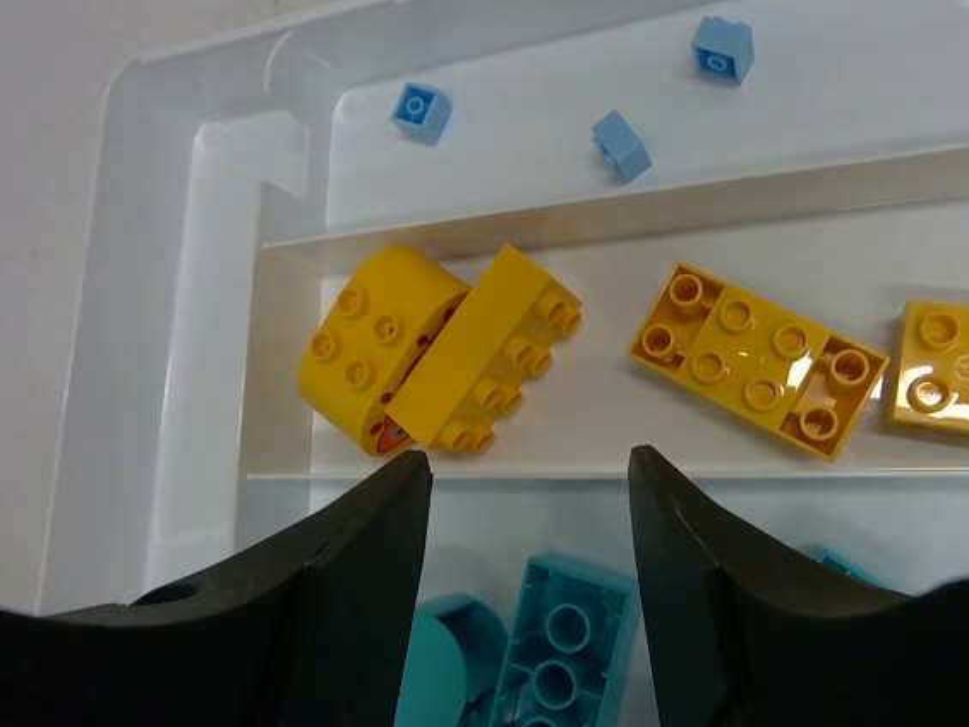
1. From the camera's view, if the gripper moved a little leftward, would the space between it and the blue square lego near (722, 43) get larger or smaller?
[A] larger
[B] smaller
A
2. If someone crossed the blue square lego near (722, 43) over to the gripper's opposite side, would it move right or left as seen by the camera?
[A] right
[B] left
B
